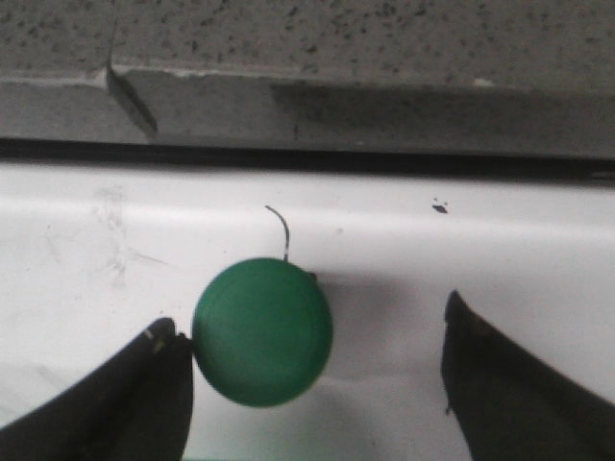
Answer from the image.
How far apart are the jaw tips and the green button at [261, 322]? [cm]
1.9 centimetres
